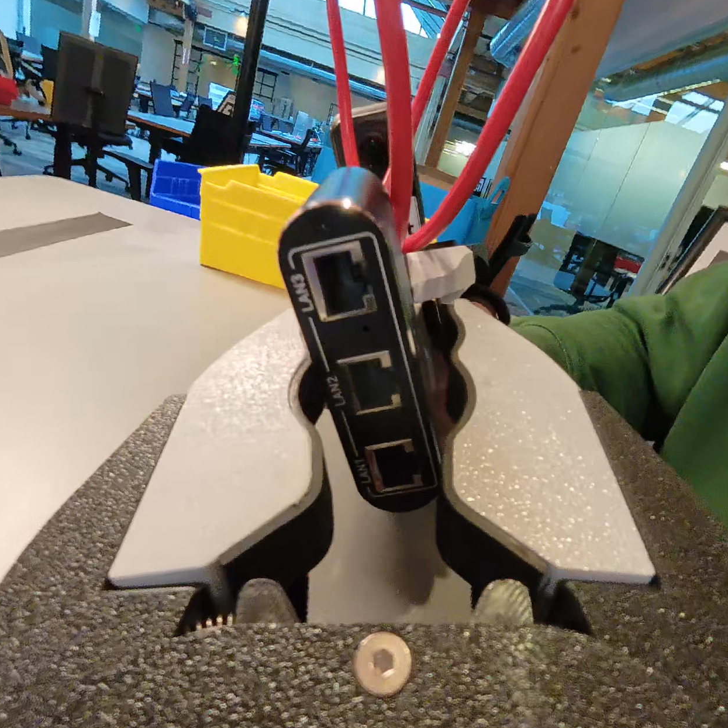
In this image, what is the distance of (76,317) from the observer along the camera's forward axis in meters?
0.357

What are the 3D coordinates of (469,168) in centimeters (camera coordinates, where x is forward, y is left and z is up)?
(12.4, -2.9, 5.3)

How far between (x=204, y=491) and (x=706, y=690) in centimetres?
6.8

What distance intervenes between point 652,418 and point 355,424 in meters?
0.394

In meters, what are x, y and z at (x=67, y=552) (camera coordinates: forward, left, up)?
(0.067, 0.040, -0.025)

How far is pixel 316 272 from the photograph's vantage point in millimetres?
90

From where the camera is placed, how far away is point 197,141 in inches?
81.91

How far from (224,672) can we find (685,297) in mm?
448

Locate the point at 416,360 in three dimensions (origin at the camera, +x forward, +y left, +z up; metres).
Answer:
(0.101, -0.011, 0.001)

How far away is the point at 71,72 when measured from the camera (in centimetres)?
165.5

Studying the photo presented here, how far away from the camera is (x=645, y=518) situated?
0.068m

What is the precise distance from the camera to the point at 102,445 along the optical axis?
250 mm

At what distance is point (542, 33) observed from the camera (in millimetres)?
105

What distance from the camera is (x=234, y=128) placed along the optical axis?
1508mm

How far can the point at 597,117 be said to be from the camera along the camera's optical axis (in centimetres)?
443.4
